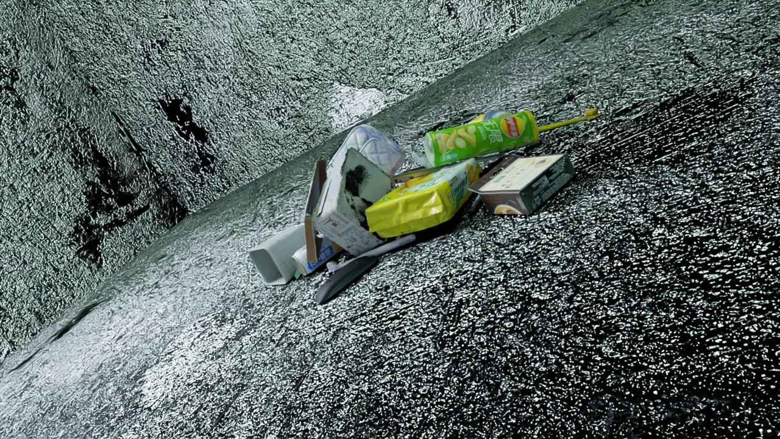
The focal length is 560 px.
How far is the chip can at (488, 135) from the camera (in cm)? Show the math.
Edges: (424, 151), (537, 125)
Physical span across the view ≈ 23.0 cm
Span in pixels = sqrt((537 - 424)^2 + (151 - 125)^2) = 116 px
Distance = focal length * physical span / span in pixels = 560 * 23.0 / 116 = 111.0 cm
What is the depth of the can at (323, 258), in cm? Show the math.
Edges: (295, 276), (338, 244)
Physical span across the view ≈ 10.9 cm
Span in pixels = sqrt((338 - 295)^2 + (276 - 244)^2) = 54 px
Distance = focal length * physical span / span in pixels = 560 * 10.9 / 54 = 113.0 cm
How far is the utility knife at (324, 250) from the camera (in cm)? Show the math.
Edges: (330, 240), (296, 278)
Physical span across the view ≈ 11.0 cm
Span in pixels = sqrt((330 - 296)^2 + (278 - 240)^2) = 51 px
Distance = focal length * physical span / span in pixels = 560 * 11.0 / 51 = 120.8 cm
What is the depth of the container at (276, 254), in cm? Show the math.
Edges: (249, 257), (303, 225)
Physical span across the view ≈ 13.7 cm
Span in pixels = sqrt((303 - 249)^2 + (257 - 225)^2) = 63 px
Distance = focal length * physical span / span in pixels = 560 * 13.7 / 63 = 121.8 cm
